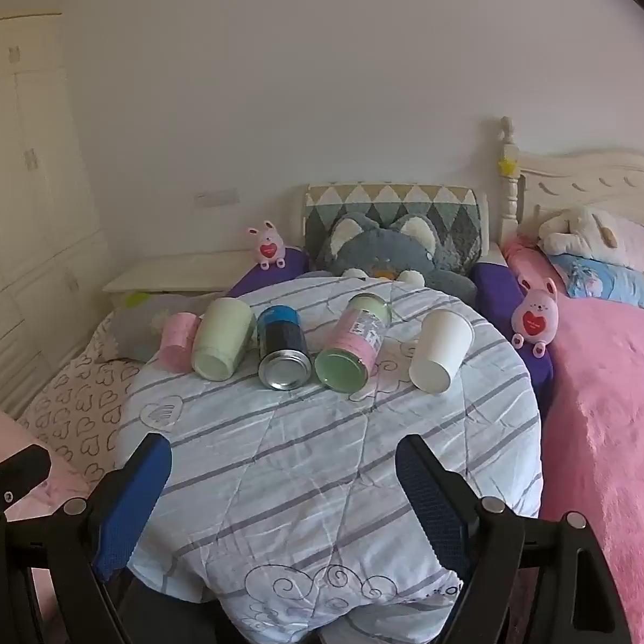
Check whether the width of the blue-and-black can is under 0.041 m. True or false? Answer: False.
What is the Euclidean distance between the blue-and-black can at (284,360) and the diamond-patterned cushion at (451,210)? Answer: 0.988 m.
How far apart are the white cup at (445,340) and the striped quilt at (284,515) in real space, point to point? Answer: 0.256 m.
